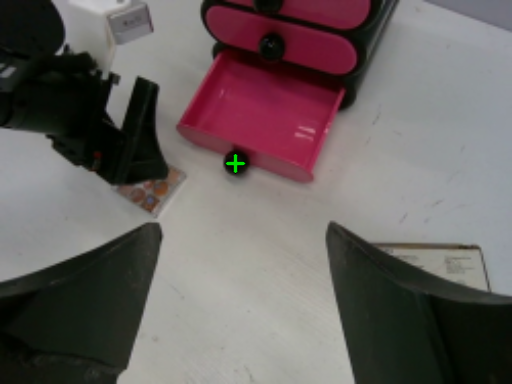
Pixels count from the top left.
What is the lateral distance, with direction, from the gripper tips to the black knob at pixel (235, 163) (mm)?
Left: 18 mm
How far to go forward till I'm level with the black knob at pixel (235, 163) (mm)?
172 mm
